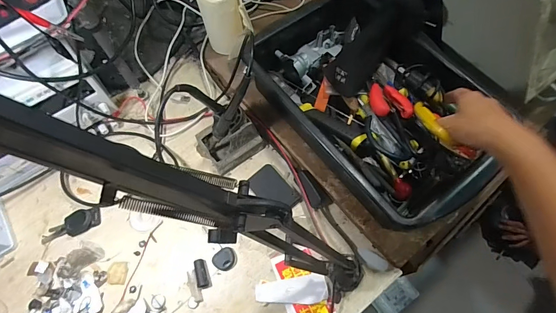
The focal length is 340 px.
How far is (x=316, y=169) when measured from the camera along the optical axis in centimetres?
53.8

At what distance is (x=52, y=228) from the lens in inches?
20.91

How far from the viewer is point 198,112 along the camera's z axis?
60.7 centimetres

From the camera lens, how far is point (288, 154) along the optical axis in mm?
551

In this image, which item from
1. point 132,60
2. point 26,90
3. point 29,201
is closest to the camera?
point 26,90

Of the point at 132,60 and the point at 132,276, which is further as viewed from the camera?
the point at 132,60

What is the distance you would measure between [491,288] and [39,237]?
124.8 centimetres

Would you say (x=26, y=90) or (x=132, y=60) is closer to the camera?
(x=26, y=90)

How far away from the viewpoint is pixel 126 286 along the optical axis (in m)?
0.498

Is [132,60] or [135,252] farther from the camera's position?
[132,60]

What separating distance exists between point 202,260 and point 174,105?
0.918 feet

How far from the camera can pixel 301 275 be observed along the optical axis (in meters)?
0.495

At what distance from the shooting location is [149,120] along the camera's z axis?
0.597 meters

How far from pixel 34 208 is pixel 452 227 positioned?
26.11 inches

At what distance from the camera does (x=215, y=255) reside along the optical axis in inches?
19.94

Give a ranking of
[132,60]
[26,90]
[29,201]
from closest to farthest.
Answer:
[26,90] → [29,201] → [132,60]

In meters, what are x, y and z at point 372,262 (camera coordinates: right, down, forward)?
(0.138, 0.154, 0.491)

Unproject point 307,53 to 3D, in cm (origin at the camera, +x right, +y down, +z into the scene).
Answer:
(4.9, -17.1, 56.5)

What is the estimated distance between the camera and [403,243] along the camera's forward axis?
49.0 centimetres

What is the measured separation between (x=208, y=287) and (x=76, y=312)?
7.22 inches

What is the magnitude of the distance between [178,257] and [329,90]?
35.4 cm

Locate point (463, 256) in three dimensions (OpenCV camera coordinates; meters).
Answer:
(0.639, 0.342, 1.149)

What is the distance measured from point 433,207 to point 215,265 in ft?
1.025
